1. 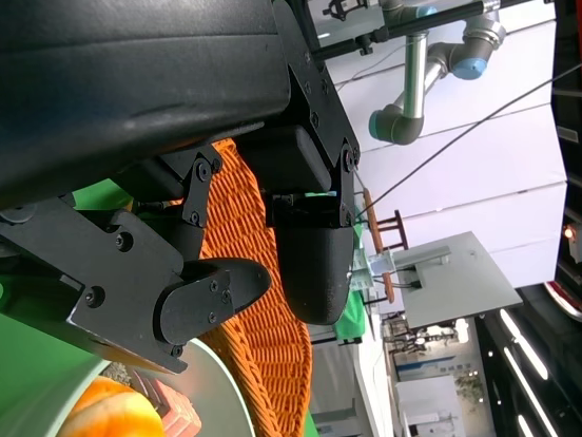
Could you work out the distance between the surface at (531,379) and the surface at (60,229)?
Around 18.3 ft, point to point.
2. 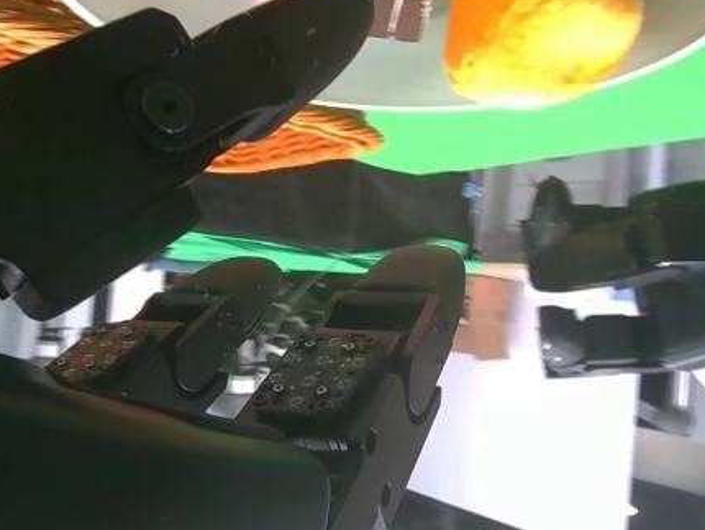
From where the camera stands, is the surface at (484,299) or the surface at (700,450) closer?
The surface at (484,299) is closer.
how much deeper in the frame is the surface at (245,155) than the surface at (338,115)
0.5 ft more distance.
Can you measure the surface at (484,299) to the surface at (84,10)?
7.5 ft or so.
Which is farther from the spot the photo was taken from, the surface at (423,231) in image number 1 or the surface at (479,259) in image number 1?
That's the surface at (423,231) in image number 1.
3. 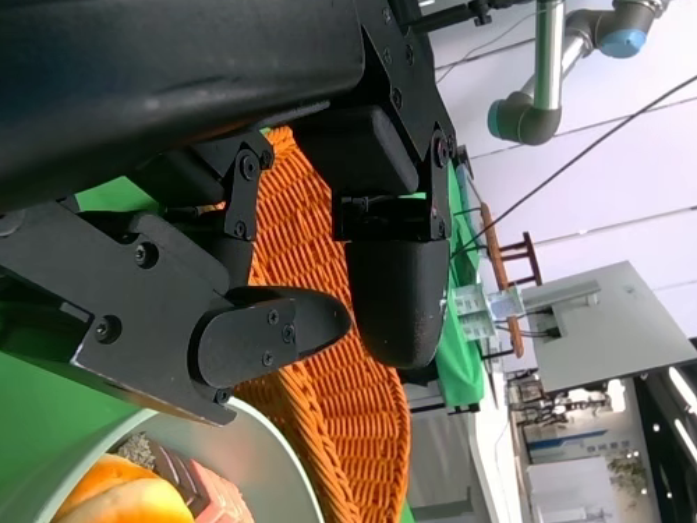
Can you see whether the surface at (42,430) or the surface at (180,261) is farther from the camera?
The more distant is the surface at (42,430).
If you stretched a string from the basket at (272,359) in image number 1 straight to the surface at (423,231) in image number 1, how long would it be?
5.6 ft or so.
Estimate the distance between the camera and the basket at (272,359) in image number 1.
The depth is 1.6 ft.
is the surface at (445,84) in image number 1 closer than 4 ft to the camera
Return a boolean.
false
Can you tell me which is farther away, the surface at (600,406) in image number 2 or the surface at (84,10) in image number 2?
The surface at (600,406) in image number 2 is further.
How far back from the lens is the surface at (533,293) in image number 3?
The camera is 5.0 ft from the surface at (533,293) in image number 3.
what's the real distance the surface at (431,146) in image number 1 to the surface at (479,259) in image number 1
2.1 ft or so.
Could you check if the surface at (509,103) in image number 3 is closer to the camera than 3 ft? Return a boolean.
false
